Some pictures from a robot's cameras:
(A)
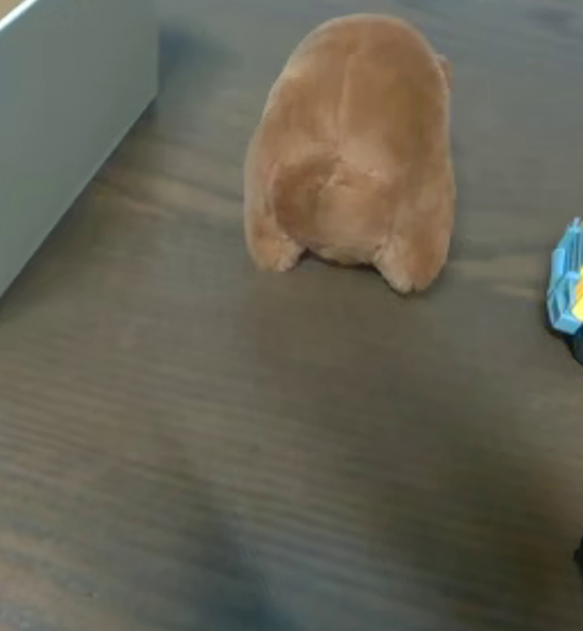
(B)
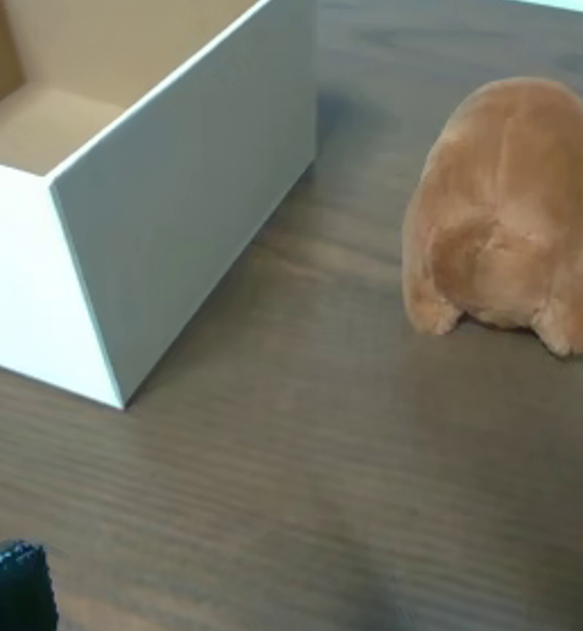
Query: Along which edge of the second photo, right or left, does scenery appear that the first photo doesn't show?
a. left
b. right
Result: a.
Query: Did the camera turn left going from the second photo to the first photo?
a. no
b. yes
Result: a.
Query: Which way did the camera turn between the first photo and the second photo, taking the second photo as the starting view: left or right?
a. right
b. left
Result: a.
